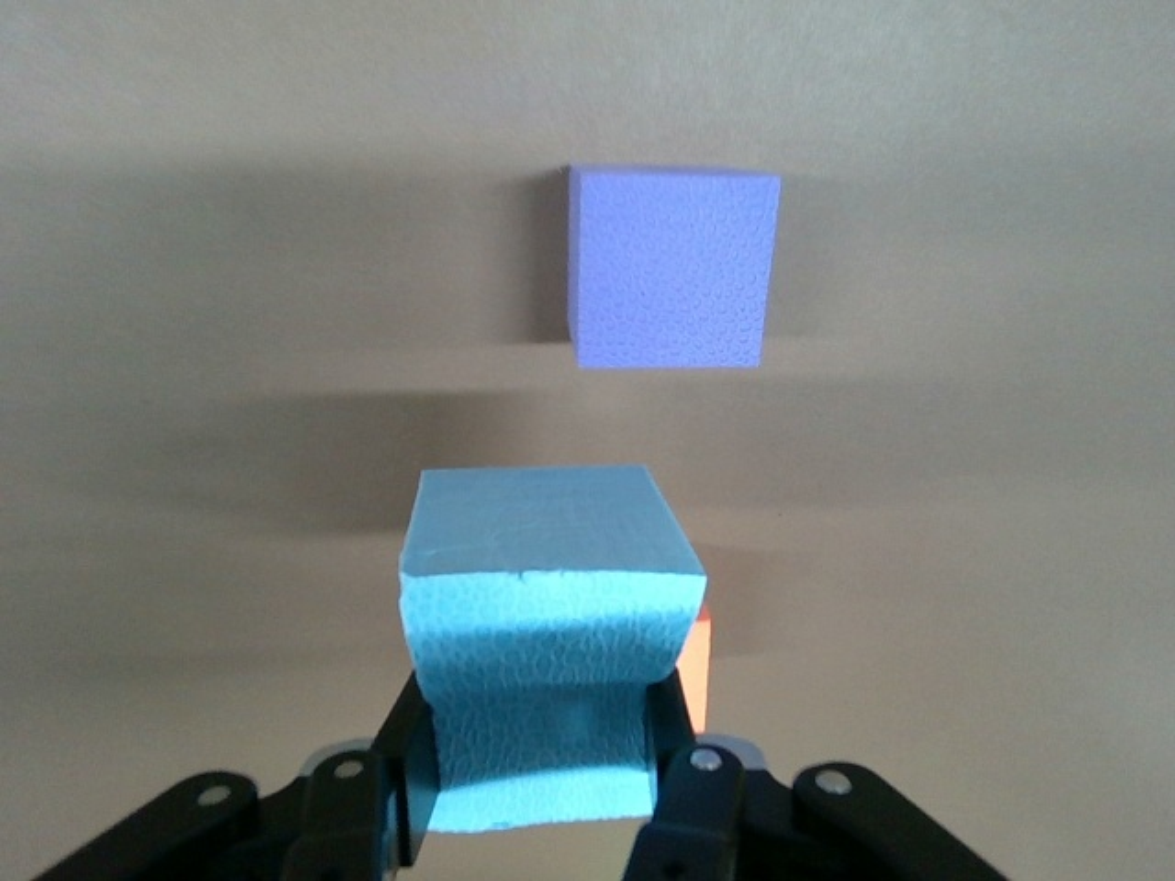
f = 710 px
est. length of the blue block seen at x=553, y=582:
8 centimeters.
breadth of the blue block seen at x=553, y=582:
5 centimeters.
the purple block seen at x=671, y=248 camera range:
21 centimeters.
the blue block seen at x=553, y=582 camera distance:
13 centimeters.
